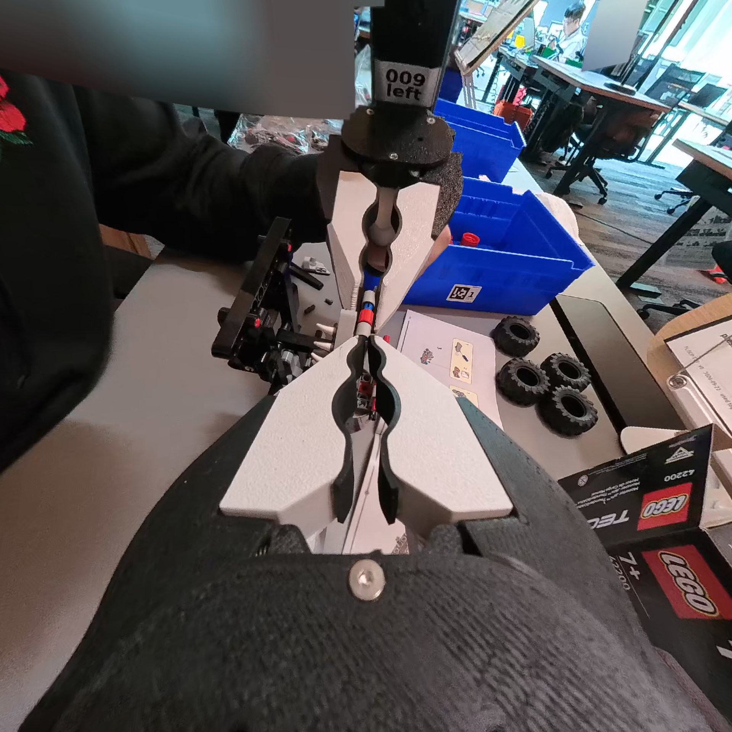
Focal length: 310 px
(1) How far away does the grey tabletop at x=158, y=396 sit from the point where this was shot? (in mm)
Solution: about 283 millimetres
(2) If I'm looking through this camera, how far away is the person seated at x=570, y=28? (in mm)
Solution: about 3289 millimetres
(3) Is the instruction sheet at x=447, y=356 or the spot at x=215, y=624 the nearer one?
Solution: the spot at x=215, y=624
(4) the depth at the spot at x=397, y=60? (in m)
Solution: about 0.175 metres
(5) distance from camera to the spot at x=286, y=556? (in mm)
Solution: about 52 millimetres
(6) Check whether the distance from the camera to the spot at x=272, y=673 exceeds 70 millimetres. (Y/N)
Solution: N
